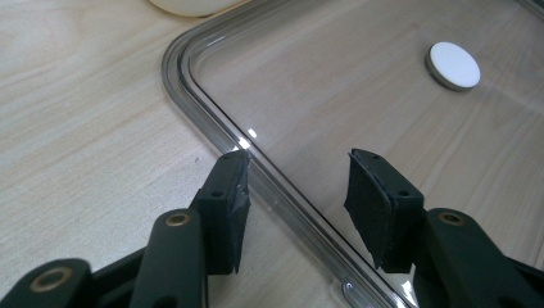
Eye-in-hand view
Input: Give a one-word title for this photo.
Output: Reaching
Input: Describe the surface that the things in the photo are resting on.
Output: Light wood-grain surface
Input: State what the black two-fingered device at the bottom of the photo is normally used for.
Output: It is used to grasp and hold objects so they can be moved.
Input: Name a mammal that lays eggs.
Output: The platypus is a mammal that lays eggs.
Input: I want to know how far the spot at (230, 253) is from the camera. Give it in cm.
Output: Close to 6.8 cm.
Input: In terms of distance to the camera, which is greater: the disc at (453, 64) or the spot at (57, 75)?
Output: Looks like the disc at (453, 64).
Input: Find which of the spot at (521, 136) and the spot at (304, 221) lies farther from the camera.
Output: I think the spot at (521, 136).
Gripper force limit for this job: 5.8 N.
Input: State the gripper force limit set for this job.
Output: 5.8 N
